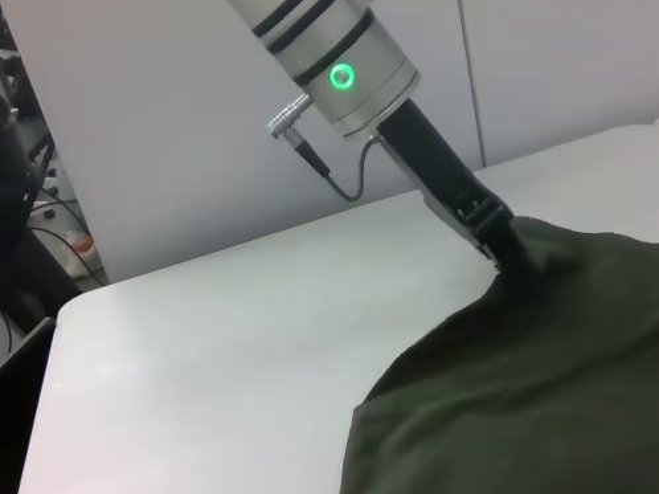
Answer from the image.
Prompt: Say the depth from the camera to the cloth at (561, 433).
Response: 16.2 inches.

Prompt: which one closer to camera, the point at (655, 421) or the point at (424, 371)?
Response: The point at (655, 421).

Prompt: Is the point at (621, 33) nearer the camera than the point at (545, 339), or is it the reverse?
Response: The point at (545, 339).

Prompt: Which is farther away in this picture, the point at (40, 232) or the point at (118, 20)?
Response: The point at (40, 232).

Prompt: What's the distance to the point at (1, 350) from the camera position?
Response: 63.0 inches.

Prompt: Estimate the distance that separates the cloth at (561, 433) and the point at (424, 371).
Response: 4.0 inches.

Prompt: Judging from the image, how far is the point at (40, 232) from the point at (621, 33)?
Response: 51.4 inches.

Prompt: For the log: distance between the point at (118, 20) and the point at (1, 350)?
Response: 43.4 inches.

